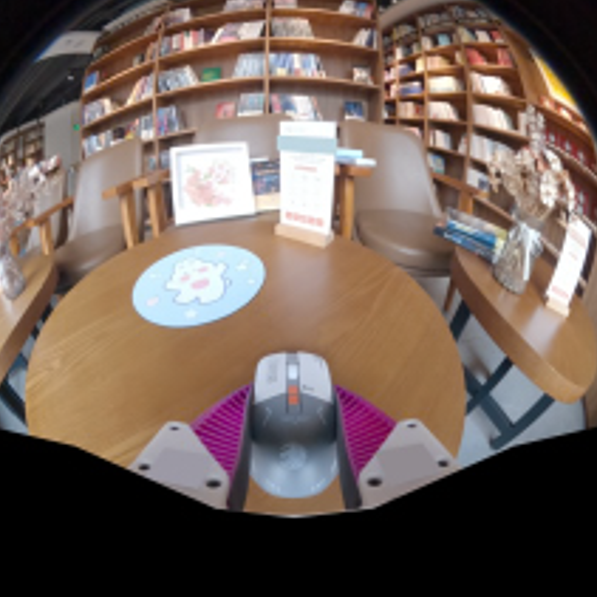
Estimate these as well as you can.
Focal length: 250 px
**what is the distance from camera to the point at (490, 258) minus the distance to the point at (213, 281)
a. 3.8 in
b. 6.3 in**
a

**what is the distance from camera to the point at (403, 151) minus the distance to the point at (391, 445)
a. 17.9 in
b. 61.6 in
c. 33.2 in
d. 114.0 in**
c

**what is the distance from camera to the point at (397, 284) minus the distance to the point at (241, 349)
a. 3.9 in
b. 2.1 in**
a

**What's the spatial distance between the point at (391, 445) and the point at (241, 349)?
a. 28.8 in
b. 7.3 in
c. 14.5 in**
b

**Distance of the point at (397, 287) from the lens?
a. 21.4 in
b. 34.7 in
c. 13.2 in
d. 8.2 in**
c

